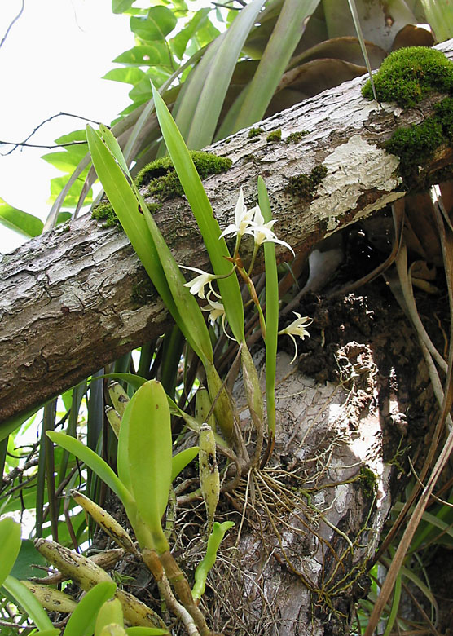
Prompt: How distant is the moss clump near (169, 178) from the broad green leaf near (270, 311) (metres)?
Response: 0.141

Prompt: Whats the length of the moss clump near (169, 178)
I need it in metres.
Response: 0.079

Prompt: Longest visible extent of the strap-shaped leaf near (204, 216) (metres)?
Response: 0.199

Prompt: The length of the broad green leaf near (270, 311) is what (metres)?
Response: 0.195

Prompt: How far from the camera would you say the strap-shaped leaf near (204, 216) is (metres)?
Response: 0.494

Prompt: Depth of the white orchid flower near (239, 219) from the viewer (metres)?
Response: 0.470

